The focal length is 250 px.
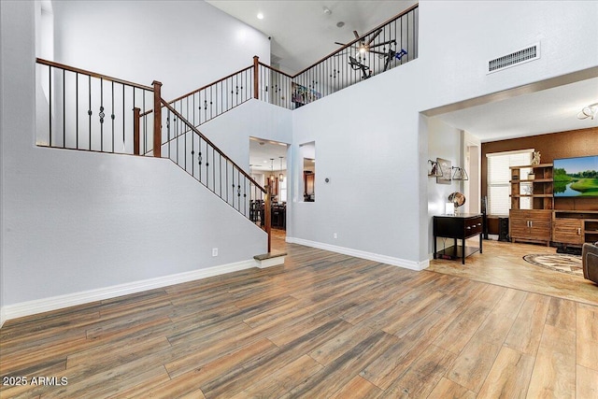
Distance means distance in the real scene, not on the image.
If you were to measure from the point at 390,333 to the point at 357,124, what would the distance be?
3.89 metres

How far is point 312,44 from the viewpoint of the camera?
7641 mm

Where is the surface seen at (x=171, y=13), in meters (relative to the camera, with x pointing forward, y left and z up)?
(5.64, 2.93, 4.28)

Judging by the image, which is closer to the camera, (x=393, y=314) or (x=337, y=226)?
(x=393, y=314)

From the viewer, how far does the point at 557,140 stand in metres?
6.19

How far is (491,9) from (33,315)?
257 inches

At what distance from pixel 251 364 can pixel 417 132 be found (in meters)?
3.98

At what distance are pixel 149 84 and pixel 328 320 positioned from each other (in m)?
5.98

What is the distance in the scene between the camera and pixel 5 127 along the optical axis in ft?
8.13

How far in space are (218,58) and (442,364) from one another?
7414 millimetres

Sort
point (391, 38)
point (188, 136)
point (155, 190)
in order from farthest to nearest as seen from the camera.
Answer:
point (391, 38)
point (188, 136)
point (155, 190)

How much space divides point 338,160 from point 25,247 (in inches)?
191

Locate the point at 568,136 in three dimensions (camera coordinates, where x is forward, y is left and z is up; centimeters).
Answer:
(602, -662, 154)

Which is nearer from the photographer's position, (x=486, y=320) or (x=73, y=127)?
(x=486, y=320)

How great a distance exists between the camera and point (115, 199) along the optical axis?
304cm

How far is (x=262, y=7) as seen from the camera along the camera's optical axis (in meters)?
6.19

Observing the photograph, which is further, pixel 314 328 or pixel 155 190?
pixel 155 190

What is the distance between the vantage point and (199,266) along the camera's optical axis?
369cm

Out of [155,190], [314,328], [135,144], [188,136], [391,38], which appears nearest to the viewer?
[314,328]

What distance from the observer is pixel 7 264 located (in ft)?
8.12

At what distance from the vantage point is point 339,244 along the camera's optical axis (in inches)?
210

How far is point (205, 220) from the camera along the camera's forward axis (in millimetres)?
3723

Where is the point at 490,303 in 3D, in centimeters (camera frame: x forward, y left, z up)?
(288, -225, -122)
